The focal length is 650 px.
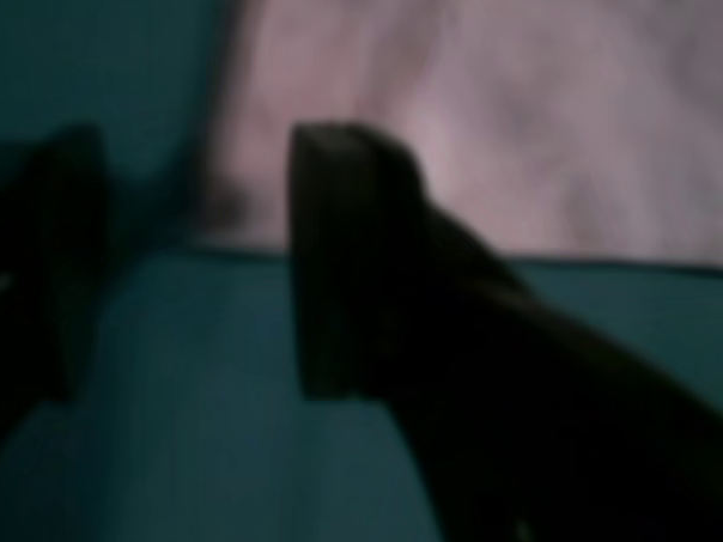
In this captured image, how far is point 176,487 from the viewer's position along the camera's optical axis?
13.2cm

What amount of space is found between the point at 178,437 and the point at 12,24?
8.4 centimetres

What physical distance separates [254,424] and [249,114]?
65 mm

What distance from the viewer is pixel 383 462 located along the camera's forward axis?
0.161m

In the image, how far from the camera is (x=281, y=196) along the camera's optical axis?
0.430ft

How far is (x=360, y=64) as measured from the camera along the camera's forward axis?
0.135m

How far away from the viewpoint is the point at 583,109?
173mm

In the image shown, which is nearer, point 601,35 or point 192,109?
point 192,109

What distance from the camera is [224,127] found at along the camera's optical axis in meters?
0.121

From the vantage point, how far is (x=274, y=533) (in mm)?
148

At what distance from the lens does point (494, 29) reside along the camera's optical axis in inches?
6.02

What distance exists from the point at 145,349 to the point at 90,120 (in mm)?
45

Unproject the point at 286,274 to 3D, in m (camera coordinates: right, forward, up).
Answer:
(-0.016, 0.135, -0.001)

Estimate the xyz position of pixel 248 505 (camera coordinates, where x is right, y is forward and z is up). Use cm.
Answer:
(-2.5, 14.2, -5.1)

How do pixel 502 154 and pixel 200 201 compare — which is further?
pixel 502 154

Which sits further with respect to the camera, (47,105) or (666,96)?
(666,96)

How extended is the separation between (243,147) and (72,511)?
0.256 feet

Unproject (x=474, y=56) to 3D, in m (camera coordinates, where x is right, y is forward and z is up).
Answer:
(0.024, 0.151, 0.048)

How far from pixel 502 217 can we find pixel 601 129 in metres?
0.037

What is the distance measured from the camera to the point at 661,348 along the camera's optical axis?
21.0cm

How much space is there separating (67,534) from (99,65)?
0.089 m
